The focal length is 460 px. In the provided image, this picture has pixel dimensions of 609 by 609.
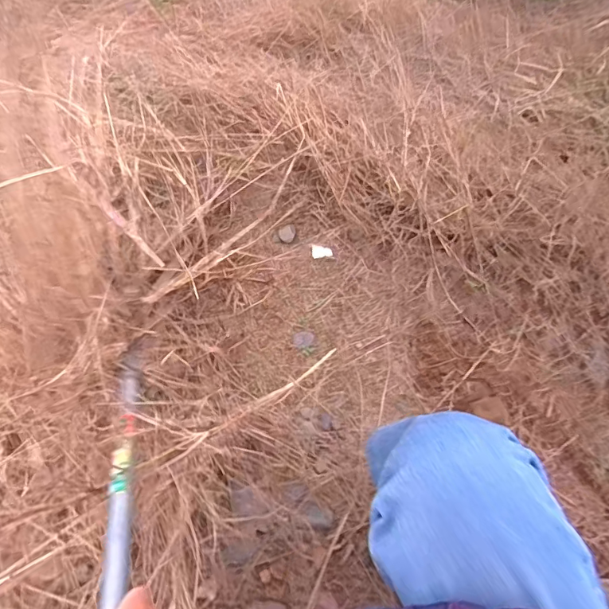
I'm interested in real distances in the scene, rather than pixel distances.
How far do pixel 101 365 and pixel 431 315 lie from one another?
2.088 feet

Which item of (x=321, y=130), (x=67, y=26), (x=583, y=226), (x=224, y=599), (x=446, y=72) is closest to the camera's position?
(x=224, y=599)

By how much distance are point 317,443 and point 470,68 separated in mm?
1009

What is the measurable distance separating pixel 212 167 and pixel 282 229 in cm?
20.6

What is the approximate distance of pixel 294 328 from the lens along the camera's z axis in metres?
0.949

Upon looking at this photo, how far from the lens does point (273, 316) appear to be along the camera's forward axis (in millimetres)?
954

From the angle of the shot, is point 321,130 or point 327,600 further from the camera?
point 321,130

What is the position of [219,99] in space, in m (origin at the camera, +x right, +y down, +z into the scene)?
(-0.202, -0.482, 1.045)

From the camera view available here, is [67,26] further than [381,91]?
Yes

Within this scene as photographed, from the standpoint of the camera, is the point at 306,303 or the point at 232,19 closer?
the point at 306,303

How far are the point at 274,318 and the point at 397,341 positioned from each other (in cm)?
25.3

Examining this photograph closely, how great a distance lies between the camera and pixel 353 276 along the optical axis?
3.335 ft

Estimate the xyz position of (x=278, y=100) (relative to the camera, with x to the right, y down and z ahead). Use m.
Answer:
(-0.060, -0.451, 0.989)

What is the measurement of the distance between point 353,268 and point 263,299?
0.694ft

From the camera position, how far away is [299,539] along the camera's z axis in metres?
0.750

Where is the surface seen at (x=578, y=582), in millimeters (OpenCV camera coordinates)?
(200, 204, 362)

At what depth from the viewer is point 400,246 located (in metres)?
0.984

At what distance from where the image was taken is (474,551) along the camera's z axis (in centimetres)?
35.5

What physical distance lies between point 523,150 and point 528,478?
838 mm

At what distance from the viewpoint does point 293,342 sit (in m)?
0.936

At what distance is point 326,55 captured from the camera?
4.051ft

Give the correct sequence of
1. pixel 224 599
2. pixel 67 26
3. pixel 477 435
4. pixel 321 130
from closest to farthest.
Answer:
pixel 477 435 → pixel 224 599 → pixel 321 130 → pixel 67 26

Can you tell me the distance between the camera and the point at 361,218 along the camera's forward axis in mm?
994
